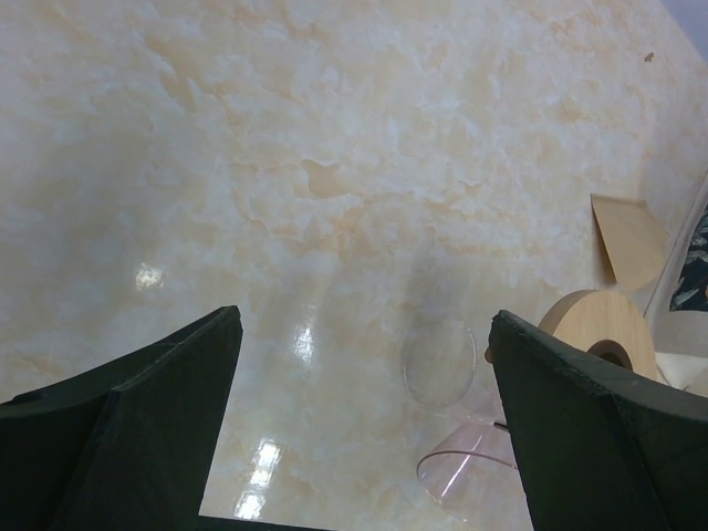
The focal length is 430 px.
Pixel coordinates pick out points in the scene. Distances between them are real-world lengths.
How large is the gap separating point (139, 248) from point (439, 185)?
0.799 ft

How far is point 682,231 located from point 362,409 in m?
0.531

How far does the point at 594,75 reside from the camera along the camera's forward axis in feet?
1.642

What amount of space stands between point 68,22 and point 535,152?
1.323 ft

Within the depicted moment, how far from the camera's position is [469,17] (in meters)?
0.402

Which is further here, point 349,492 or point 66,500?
point 349,492

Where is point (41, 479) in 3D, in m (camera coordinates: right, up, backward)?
(-0.046, -0.031, -0.061)

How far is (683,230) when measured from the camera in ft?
1.927

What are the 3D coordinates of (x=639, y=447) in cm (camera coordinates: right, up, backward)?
(4.4, -2.9, -6.7)

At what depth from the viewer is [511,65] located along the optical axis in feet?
1.411

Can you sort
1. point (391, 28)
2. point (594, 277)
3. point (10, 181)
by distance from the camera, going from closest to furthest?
1. point (10, 181)
2. point (391, 28)
3. point (594, 277)

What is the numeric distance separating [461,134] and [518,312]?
7.13 inches

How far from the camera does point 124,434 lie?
0.261 feet

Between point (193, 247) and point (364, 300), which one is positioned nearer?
point (193, 247)

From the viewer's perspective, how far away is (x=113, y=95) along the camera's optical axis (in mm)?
256

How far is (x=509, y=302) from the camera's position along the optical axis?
421mm

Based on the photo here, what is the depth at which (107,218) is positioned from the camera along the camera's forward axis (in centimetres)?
25.4
